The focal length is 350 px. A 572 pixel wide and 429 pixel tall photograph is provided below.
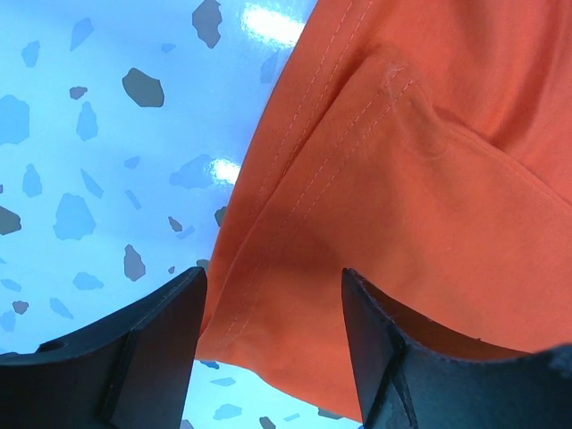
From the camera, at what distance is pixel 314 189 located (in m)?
0.15

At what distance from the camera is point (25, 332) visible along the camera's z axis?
0.20m

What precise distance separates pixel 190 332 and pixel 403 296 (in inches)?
4.01

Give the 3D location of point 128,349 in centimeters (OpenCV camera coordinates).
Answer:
(-3.6, 2.9, 7.6)

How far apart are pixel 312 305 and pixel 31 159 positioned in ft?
0.50

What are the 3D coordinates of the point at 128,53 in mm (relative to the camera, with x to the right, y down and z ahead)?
(-67, -68, 142)

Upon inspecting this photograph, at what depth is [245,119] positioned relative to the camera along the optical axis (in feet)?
0.48

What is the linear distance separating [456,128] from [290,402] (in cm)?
17.1

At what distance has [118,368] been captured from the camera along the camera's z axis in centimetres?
7.1

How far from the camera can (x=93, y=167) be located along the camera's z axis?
0.530 ft

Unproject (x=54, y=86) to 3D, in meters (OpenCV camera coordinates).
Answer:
(-0.103, -0.057, 0.150)

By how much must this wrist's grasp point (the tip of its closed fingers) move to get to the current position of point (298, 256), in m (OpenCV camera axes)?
(0.012, -0.006, 0.016)

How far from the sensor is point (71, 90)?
0.15 m

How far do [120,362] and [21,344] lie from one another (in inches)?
7.48

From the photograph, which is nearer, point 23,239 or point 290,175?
point 290,175

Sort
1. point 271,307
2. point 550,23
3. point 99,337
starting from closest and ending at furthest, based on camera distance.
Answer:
point 99,337
point 550,23
point 271,307

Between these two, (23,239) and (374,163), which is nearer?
(374,163)

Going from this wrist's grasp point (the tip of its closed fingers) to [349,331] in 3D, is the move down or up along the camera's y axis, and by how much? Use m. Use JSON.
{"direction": "down", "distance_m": 0.018}

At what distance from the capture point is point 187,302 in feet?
0.39

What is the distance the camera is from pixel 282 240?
161mm

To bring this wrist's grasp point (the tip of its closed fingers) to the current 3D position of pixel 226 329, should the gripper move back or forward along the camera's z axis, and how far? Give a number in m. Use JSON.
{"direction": "forward", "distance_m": 0.032}

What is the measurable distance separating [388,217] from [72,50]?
152 mm

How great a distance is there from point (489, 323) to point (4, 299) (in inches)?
10.29

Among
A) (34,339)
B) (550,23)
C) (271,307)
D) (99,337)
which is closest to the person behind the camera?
(99,337)

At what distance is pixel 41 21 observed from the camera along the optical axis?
141 millimetres

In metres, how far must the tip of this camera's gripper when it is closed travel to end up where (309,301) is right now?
0.04
